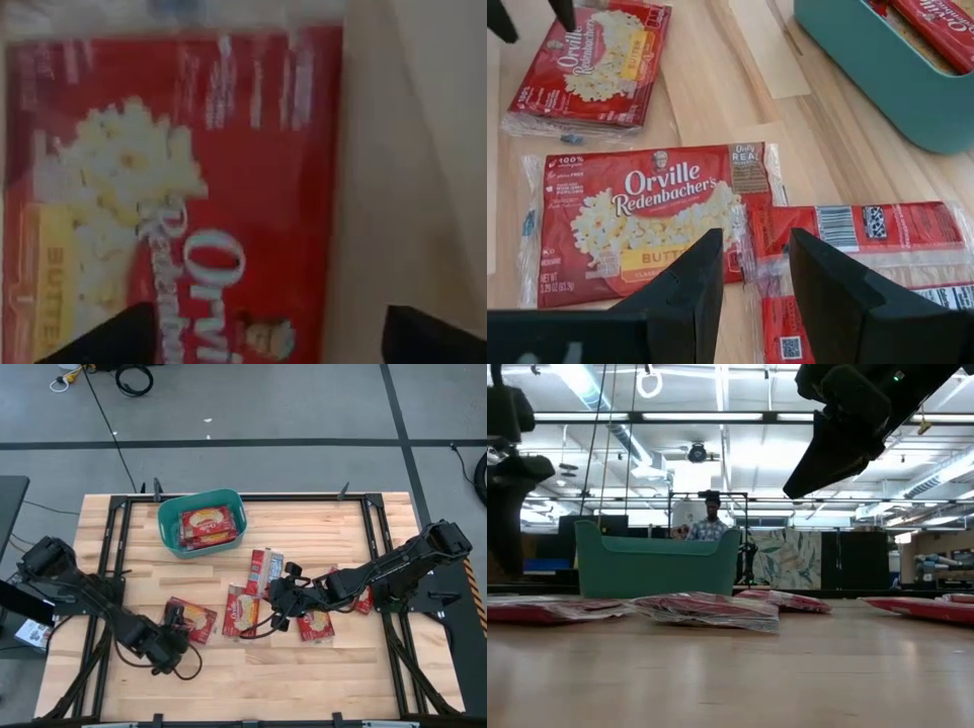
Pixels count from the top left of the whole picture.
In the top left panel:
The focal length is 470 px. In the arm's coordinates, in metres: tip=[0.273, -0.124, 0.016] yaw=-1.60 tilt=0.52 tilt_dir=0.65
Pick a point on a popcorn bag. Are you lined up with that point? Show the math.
Popcorn bag: at (174, 257)
Where the gripper would land: (292, 321)
Error right in the image ~ -0.032 m
Error up in the image ~ 0.017 m
Image right, in the arm's axes = (cos(yaw), sin(yaw)) = (cos(-1.60), sin(-1.60)) = (-0.029, -1.000)
Image up, in the arm's axes = (-sin(yaw), cos(yaw)) = (1.000, -0.029)
Move = error right * image right + error up * image up = -0.032 * (-0.029, -1.000) + 0.017 * (1.000, -0.029) = (0.018, 0.032) m
Target = tip + move = (0.273, -0.124) + (0.018, 0.032) = (0.291, -0.092) m
Distance to move = sqrt(0.018**2 + 0.032**2) = 0.037 m
Lined up (within 0.02 m)? 0.037 >= 0.02, so no
